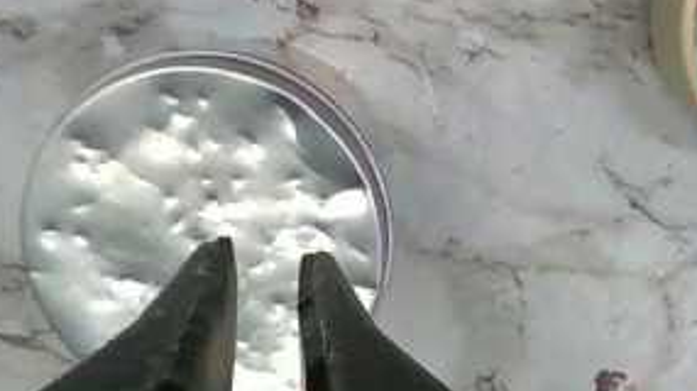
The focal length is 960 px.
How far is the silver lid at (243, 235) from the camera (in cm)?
21.3
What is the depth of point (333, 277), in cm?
13.0
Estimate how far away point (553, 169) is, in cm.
26.6
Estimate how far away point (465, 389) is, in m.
0.282
